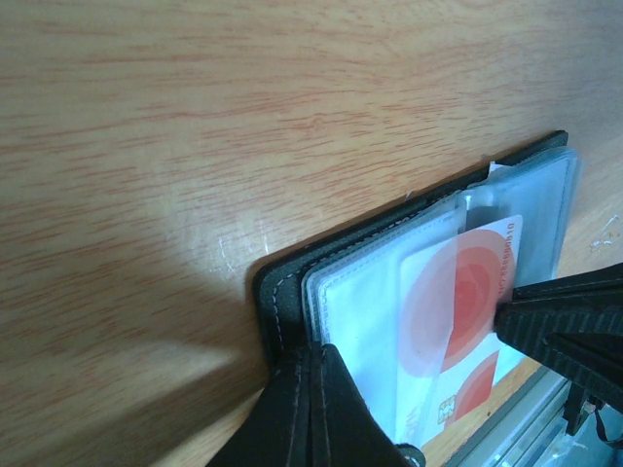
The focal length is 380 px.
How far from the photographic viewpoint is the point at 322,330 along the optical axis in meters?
0.092

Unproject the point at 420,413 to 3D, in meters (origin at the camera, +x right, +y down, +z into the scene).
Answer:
(0.040, 0.065, 0.134)

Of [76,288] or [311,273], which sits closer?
[76,288]

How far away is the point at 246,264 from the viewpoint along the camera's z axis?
8.3cm

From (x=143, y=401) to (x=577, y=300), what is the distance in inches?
5.19

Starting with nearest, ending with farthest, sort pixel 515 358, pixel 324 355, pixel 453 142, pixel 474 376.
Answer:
pixel 324 355
pixel 453 142
pixel 474 376
pixel 515 358

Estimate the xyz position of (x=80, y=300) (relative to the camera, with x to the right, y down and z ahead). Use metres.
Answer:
(-0.039, 0.012, 0.064)

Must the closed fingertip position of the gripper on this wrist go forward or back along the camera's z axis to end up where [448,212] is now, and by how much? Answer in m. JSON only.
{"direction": "forward", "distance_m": 0.018}

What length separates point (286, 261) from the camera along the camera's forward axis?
0.285ft

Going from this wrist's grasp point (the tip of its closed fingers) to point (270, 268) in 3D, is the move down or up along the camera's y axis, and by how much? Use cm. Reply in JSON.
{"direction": "up", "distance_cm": 2.5}

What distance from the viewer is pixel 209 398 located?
87 mm

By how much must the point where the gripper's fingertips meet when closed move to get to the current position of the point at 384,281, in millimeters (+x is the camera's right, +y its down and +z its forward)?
(19, -20, 6)

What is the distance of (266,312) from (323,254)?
0.064 feet

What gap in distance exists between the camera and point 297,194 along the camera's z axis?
0.282 ft

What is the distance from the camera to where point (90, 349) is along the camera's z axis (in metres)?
0.067

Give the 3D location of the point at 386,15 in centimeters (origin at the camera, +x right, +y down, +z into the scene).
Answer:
(1.8, -5.0, 8.8)

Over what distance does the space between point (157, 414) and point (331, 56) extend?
0.085 metres

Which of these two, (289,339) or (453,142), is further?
(453,142)

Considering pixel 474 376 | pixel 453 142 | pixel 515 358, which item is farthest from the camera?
pixel 515 358

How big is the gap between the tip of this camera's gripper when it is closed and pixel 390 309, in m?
0.028

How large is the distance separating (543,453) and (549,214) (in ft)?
0.843

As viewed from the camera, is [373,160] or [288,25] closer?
[288,25]

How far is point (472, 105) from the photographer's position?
0.389 ft

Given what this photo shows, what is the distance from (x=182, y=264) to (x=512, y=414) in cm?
26.2

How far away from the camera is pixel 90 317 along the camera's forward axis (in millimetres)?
66

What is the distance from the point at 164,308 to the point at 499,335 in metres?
0.121

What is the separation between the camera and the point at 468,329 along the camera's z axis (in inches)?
5.31
